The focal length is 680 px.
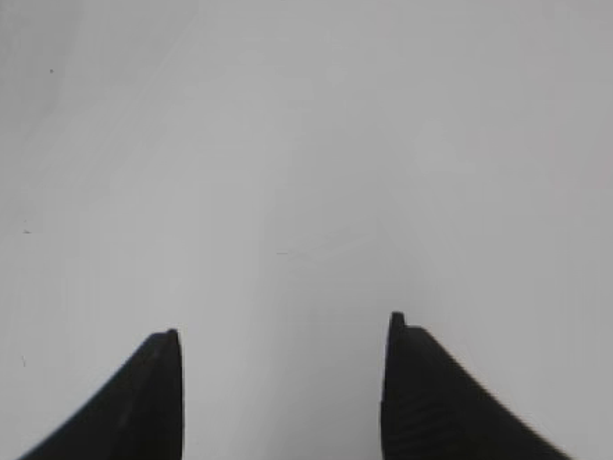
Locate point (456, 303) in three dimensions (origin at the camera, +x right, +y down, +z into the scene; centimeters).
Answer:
(8.2, 4.0, 37.3)

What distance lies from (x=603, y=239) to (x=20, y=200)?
1.125 ft

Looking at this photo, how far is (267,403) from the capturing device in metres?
0.339

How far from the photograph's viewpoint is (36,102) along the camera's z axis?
1.481 feet

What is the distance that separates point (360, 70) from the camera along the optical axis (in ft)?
1.554

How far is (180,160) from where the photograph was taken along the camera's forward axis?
426mm

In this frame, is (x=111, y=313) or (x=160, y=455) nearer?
(x=160, y=455)

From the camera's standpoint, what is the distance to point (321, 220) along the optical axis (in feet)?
1.321

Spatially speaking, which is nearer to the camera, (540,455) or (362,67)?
(540,455)

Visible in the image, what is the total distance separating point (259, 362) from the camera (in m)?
0.351

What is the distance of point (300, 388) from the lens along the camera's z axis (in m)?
0.344

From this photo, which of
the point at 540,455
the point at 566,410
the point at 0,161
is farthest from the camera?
the point at 0,161

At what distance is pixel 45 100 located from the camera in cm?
45.2

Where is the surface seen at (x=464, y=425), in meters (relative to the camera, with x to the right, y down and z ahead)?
(0.020, 0.025, 0.086)

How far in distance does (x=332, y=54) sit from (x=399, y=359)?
40.1 cm

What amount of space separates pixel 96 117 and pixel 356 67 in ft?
0.587

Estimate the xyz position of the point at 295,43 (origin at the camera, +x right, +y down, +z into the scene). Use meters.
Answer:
(-0.008, -0.133, 0.487)

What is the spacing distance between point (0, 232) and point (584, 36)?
16.26 inches

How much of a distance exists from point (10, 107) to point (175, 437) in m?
0.397

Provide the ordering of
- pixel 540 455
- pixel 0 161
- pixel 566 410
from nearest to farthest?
pixel 540 455
pixel 566 410
pixel 0 161

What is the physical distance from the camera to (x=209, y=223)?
1.312 feet

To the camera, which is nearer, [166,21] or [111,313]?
[111,313]

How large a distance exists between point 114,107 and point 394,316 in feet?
0.758
